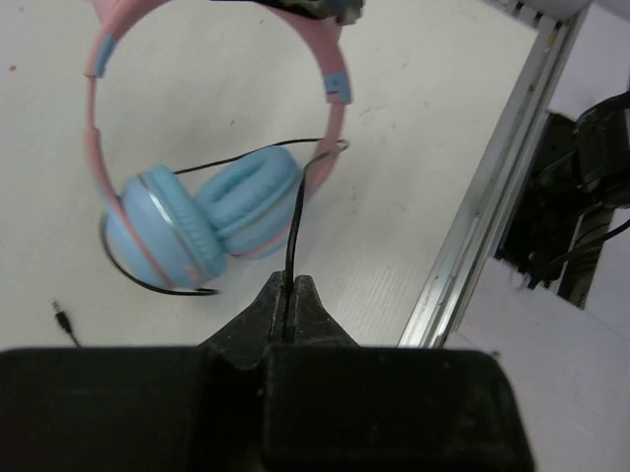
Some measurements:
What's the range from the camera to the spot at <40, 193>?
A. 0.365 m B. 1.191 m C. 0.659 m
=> A
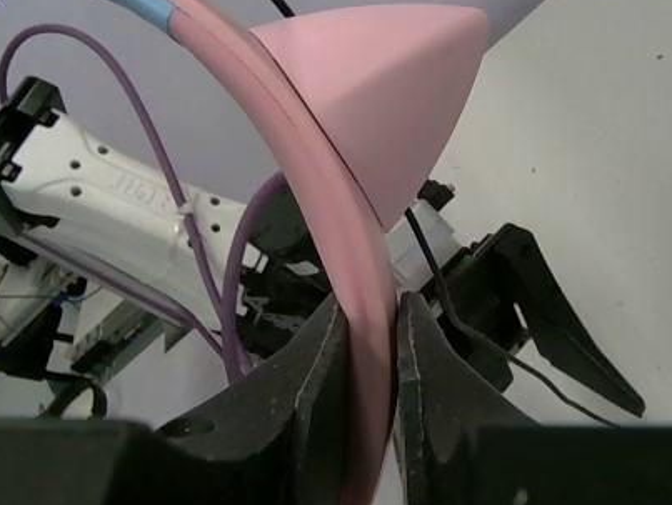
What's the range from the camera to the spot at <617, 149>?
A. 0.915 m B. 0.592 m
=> B
